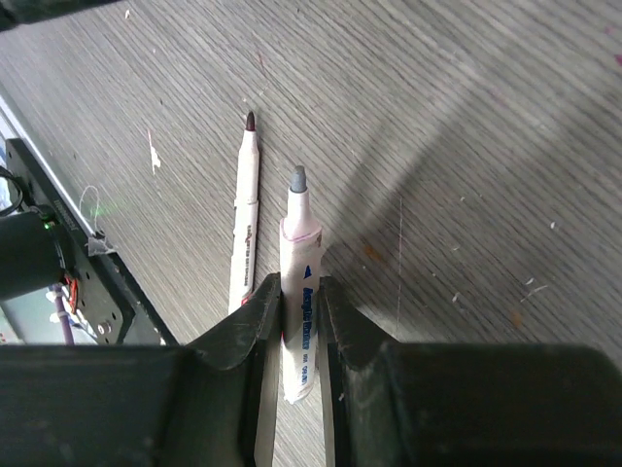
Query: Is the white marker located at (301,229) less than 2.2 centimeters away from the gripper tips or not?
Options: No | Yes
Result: No
